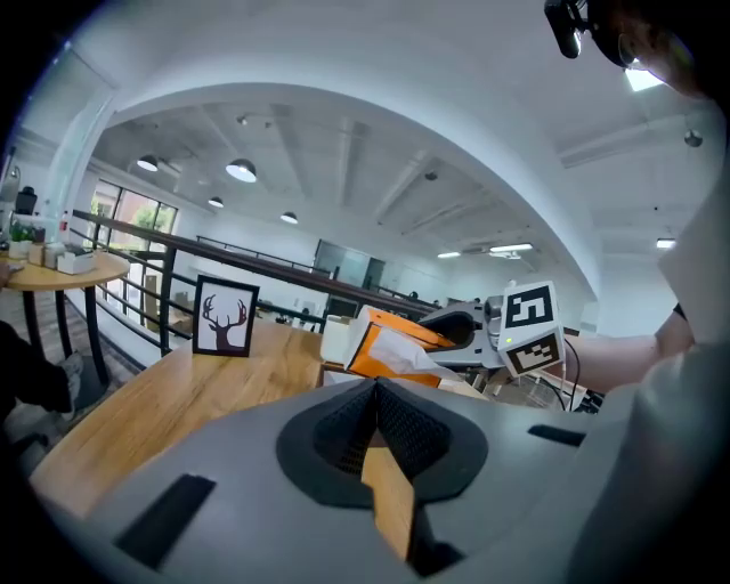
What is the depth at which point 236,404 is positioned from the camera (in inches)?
9.83

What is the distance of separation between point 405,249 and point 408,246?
0.16 m

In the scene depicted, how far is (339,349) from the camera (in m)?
0.52

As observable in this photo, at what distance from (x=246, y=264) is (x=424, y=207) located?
4.64 meters

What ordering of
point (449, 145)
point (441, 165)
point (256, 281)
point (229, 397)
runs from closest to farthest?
point (229, 397)
point (449, 145)
point (441, 165)
point (256, 281)

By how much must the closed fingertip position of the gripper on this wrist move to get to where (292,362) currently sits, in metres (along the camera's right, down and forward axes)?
(-0.239, 0.158, 0.361)

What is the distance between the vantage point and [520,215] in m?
1.33

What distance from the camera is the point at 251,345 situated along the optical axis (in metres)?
0.47

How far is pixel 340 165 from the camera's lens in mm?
3650

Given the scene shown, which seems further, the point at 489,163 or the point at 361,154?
the point at 361,154

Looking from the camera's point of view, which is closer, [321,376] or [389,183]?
[321,376]

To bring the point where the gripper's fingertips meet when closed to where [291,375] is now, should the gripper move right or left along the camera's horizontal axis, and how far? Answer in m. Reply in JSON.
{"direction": "left", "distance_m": 0.216}

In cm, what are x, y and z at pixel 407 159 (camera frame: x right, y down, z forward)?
(75.3, -264.2, 290.5)

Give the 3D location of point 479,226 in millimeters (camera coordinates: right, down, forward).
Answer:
(2982, -1777, 4081)

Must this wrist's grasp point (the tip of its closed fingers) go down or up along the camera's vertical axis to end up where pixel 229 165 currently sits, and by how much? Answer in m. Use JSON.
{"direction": "up", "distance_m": 1.985}

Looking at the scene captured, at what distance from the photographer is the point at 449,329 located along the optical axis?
0.913ft

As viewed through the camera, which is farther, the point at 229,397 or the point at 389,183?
the point at 389,183

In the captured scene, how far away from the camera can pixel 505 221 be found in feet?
11.12

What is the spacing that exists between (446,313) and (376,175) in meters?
4.49

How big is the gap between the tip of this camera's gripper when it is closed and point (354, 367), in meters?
0.13

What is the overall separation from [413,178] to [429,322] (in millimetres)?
3998

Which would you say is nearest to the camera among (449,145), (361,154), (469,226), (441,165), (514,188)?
(449,145)

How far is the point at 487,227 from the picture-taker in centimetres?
395.5

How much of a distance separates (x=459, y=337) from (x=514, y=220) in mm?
4671

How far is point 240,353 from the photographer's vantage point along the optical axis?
387 mm

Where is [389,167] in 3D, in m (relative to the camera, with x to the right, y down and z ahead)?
(0.432, -2.753, 3.319)

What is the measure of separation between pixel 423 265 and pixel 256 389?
636.1cm
